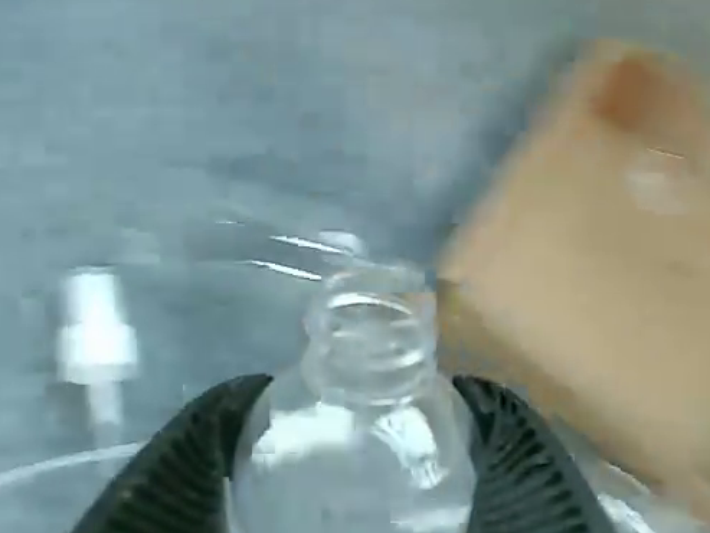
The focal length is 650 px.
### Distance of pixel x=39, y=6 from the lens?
~0.314 metres

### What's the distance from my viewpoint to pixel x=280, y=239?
~0.278 metres

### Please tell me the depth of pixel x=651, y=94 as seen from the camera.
~0.296 metres

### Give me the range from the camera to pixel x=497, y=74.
~0.321 metres

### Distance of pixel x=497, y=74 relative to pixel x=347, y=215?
~0.110 metres

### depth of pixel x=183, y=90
~0.303 metres

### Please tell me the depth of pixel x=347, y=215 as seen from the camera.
~0.285 metres

